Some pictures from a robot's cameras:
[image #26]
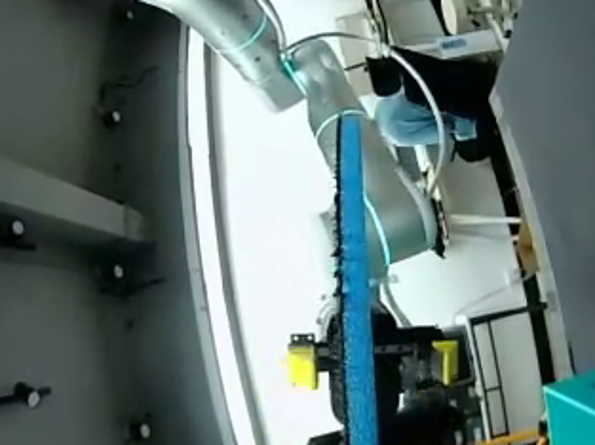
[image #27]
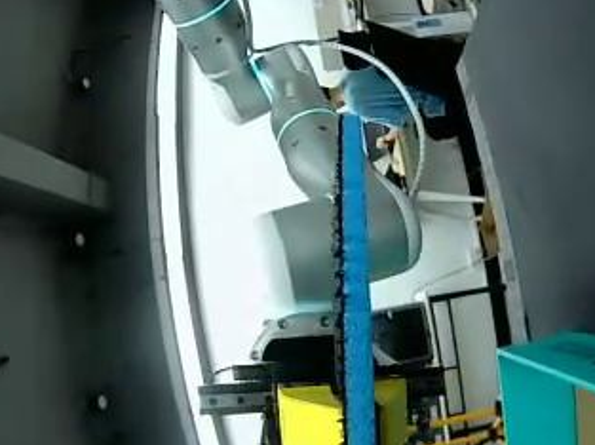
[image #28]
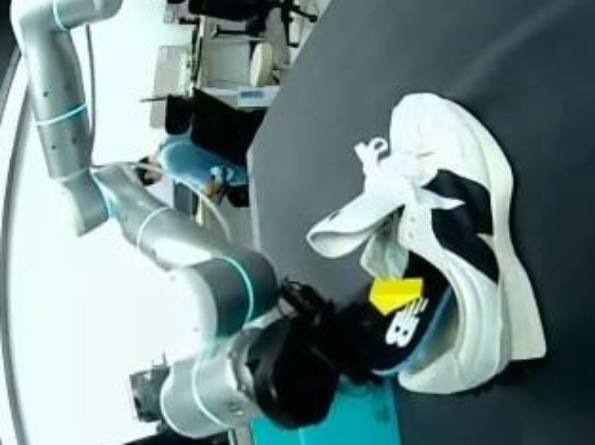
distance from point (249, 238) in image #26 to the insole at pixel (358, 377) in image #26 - 3.38 m
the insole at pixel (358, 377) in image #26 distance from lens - 0.08 m
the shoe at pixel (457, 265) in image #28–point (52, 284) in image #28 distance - 3.38 m
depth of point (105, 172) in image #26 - 3.29 m
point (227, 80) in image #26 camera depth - 3.91 m
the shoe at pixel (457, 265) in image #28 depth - 0.28 m
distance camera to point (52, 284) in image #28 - 2.85 m
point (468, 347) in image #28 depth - 0.27 m
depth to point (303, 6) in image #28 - 3.06 m
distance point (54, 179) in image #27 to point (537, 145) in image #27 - 2.78 m
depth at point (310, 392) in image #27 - 0.14 m
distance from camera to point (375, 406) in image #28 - 0.48 m
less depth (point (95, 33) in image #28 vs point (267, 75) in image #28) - point (267, 75) in image #28
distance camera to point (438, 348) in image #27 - 2.36 m
